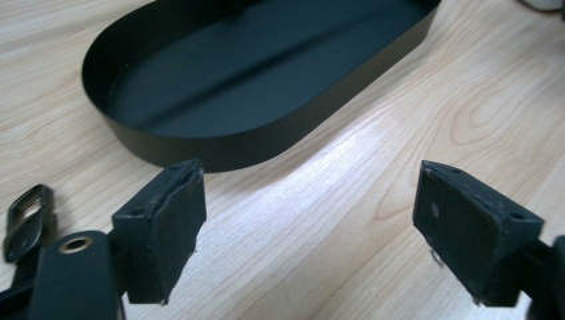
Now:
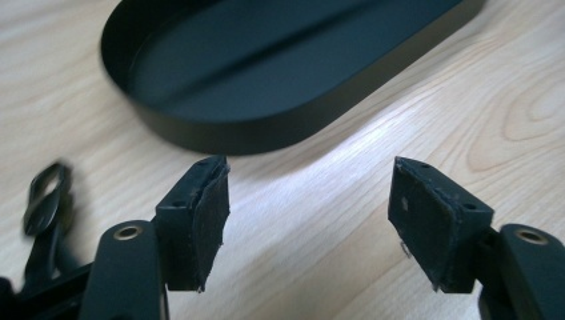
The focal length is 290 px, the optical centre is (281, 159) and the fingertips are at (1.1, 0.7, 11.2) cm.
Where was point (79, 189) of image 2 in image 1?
[62, 210]
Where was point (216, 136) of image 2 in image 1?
[197, 153]
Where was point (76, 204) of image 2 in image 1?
[60, 225]
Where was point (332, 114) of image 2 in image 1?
[306, 127]
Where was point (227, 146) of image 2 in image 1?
[208, 161]
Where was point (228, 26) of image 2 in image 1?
[203, 53]
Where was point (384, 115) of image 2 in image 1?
[351, 128]
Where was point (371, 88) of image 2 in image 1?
[338, 104]
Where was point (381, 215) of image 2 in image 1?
[354, 215]
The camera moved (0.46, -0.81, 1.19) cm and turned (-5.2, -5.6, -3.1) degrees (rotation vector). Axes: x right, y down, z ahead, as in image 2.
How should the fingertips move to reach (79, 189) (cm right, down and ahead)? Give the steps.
Same point in image 1: (62, 210)
Lens distortion: small
With the camera's turn undone = (62, 210) rotated by (5.2, 5.6, 3.1) degrees = (104, 171)
Disparity in x = 104 − 79 = 25 px
Pixels from centre = 104 − 281 = -177 px
Depth = (focal length × move right − pixels from centre × move ahead) ÷ disparity = (290 × 0.46 − (-177) × 1.19) ÷ 25 = (133.4 − (-210.63)) ÷ 25 = 344.03 ÷ 25 = 13.8 cm
Right of the camera = (x − centre x) × depth ÷ focal length = (79 − 281) × 13.8 ÷ 290 = -9.6 cm
Down from the camera = (y − centre y) × depth ÷ focal length = (189 − 159) × 13.8 ÷ 290 = 1.4 cm
Offset = (right, down, depth) − fingertips = (-9.6, 1.4, 13.8) − (1.1, 0.7, 11.2) = (-10.7, 0.7, 2.6) cm
Is that point where the fingertips would close? no
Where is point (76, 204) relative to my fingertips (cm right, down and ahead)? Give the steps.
Same point in image 1: (60, 225)
Lens distortion: small
With the camera's turn undone = (60, 225) rotated by (5.2, 5.6, 3.1) degrees = (102, 184)
Disparity in x = 102 − 76 = 26 px
Pixels from centre = 102 − 281 = -179 px
Depth = (focal length × move right − pixels from centre × move ahead) ÷ disparity = (290 × 0.46 − (-179) × 1.19) ÷ 26 = (133.4 − (-213.01)) ÷ 26 = 346.41 ÷ 26 = 13.3 cm
Right of the camera = (x − centre x) × depth ÷ focal length = (76 − 281) × 13.3 ÷ 290 = -9.4 cm
Down from the camera = (y − centre y) × depth ÷ focal length = (204 − 159) × 13.3 ÷ 290 = 2.1 cm
Offset = (right, down, depth) − fingertips = (-9.4, 2.1, 13.3) − (1.1, 0.7, 11.2) = (-10.5, 1.4, 2.1) cm
Is that point where the fingertips would close? no
